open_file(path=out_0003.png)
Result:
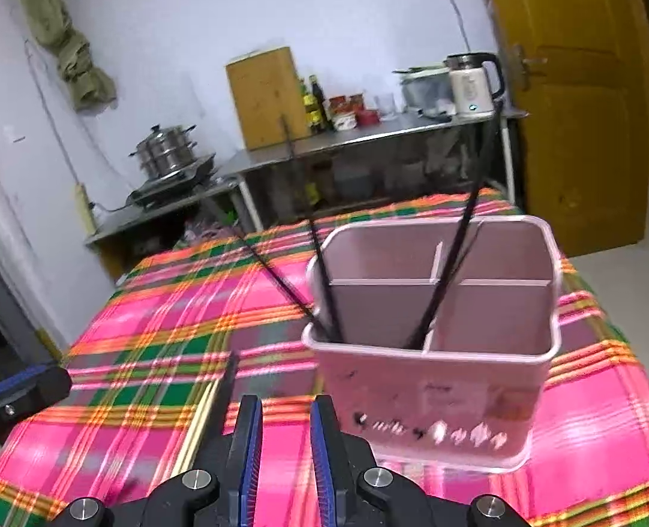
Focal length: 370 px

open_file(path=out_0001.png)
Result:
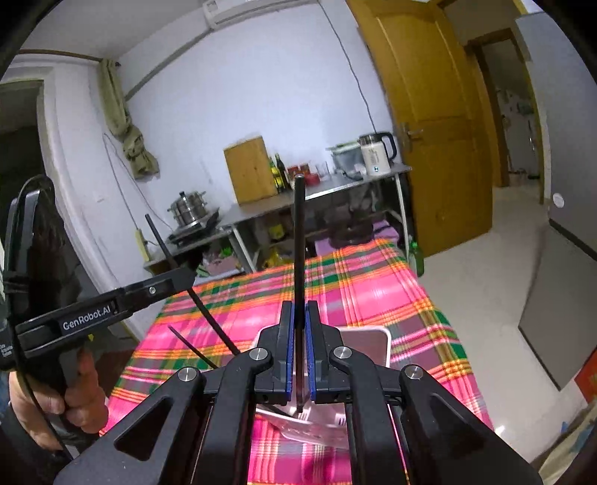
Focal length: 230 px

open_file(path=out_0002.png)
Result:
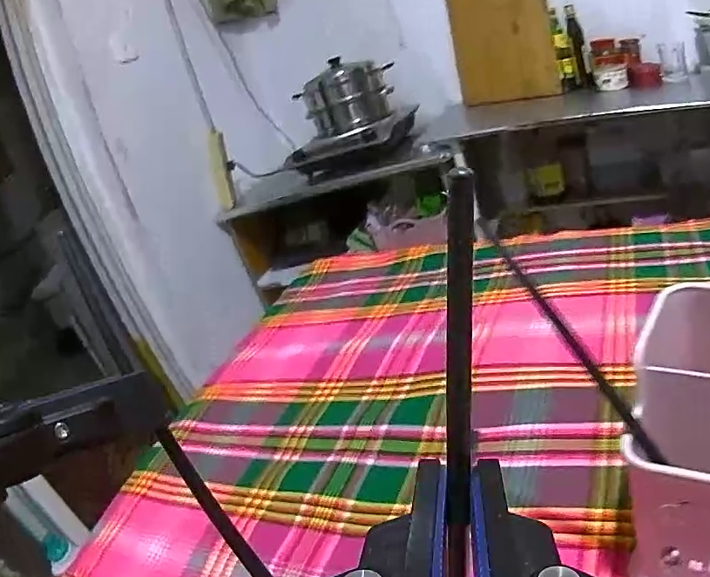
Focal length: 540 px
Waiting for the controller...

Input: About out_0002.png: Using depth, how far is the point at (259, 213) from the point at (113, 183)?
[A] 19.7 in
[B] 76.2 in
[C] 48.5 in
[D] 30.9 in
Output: [A]
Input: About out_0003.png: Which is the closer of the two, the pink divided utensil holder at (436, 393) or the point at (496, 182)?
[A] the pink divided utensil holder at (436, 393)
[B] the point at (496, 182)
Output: [A]
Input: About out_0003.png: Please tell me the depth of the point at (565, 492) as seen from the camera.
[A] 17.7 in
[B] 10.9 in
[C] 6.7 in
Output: [C]
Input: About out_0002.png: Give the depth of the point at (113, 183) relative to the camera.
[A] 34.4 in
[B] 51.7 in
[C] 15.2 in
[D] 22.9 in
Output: [B]
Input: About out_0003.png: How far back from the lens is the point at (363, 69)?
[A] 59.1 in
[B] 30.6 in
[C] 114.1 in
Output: [A]
